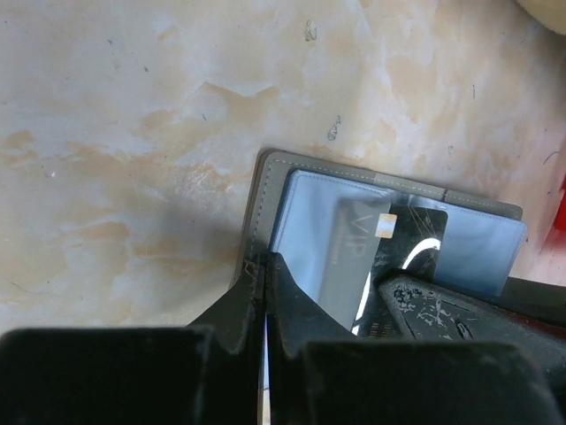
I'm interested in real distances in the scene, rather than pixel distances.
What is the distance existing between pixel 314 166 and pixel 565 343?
117 millimetres

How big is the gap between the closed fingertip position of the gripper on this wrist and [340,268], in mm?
35

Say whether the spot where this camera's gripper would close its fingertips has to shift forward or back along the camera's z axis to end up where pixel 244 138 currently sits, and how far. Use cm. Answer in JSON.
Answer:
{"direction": "back", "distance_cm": 1.9}

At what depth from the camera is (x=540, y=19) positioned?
0.183 metres

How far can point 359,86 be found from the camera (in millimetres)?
148

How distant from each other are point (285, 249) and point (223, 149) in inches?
1.84

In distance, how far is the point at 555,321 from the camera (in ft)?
0.535

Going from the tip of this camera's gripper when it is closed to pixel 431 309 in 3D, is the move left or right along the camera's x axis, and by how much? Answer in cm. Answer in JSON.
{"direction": "right", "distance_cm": 7.1}

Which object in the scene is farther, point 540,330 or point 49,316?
point 540,330

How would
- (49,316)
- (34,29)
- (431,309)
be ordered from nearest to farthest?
(34,29) < (49,316) < (431,309)

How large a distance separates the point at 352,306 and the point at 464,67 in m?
0.119

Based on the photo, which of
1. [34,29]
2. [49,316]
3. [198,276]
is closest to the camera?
[34,29]

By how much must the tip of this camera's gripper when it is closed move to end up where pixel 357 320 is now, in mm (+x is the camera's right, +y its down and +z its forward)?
(42, 31, 29)

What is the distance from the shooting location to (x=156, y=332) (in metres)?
0.033

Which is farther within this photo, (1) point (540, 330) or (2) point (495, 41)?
(2) point (495, 41)

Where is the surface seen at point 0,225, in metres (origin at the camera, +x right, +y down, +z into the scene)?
(-0.077, 0.004, 0.100)

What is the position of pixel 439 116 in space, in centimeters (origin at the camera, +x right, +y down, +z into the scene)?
(7.1, -4.3, 17.6)

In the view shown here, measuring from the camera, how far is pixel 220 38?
0.116 m

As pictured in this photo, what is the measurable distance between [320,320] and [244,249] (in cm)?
6.2

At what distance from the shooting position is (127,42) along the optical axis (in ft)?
0.339

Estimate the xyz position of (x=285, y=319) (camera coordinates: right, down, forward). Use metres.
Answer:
(0.000, 0.024, 0.085)

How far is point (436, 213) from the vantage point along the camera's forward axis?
0.585 feet

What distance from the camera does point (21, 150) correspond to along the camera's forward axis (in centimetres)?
9.7

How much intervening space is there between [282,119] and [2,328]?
10.9cm

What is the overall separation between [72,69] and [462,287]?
175mm

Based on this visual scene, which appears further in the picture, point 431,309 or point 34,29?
point 431,309

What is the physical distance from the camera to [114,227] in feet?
0.379
